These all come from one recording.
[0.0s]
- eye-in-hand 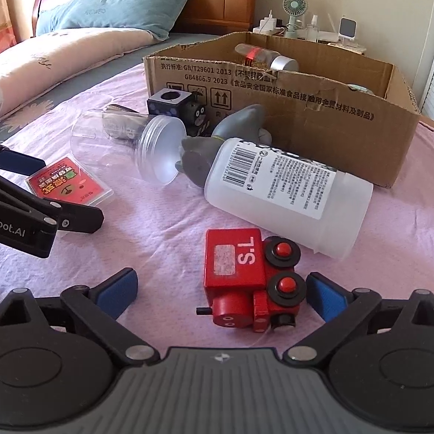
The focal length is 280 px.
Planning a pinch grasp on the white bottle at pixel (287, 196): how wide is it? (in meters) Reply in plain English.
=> The white bottle at pixel (287, 196) has a width of 0.041 m.
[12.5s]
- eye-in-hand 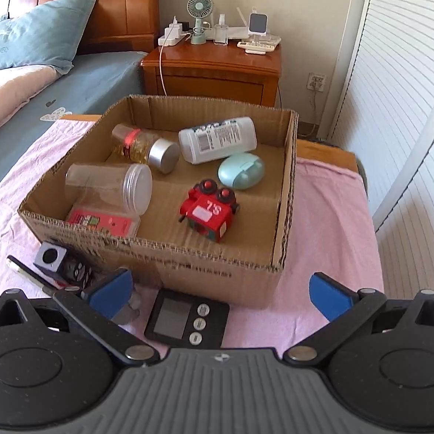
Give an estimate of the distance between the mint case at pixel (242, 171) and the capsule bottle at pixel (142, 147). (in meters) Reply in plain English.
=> Measured point to point, the mint case at pixel (242, 171) and the capsule bottle at pixel (142, 147) are 0.122 m apart.
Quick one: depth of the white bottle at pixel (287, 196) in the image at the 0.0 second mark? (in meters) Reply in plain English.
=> From the look of it, the white bottle at pixel (287, 196) in the image at the 0.0 second mark is 0.130 m from the camera.
